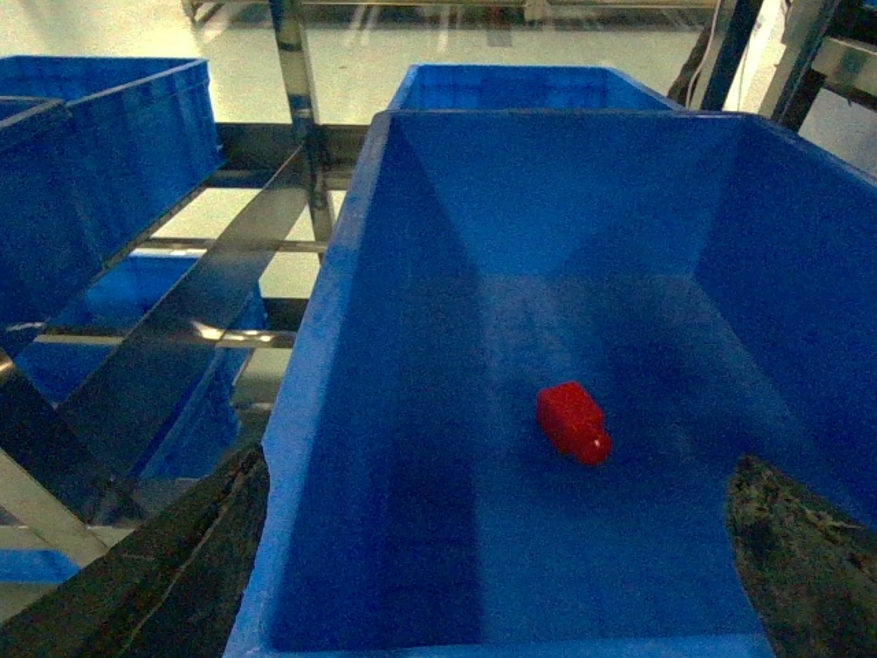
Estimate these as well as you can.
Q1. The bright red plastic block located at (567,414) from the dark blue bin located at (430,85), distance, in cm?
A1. Approx. 70.0 cm

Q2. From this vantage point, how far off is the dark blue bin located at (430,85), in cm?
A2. Approx. 88.9 cm

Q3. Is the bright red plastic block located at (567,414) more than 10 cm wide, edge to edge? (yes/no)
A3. No

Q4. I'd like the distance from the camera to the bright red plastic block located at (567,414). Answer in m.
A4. Approx. 0.378 m

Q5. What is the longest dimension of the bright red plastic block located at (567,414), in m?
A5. Approx. 0.061 m

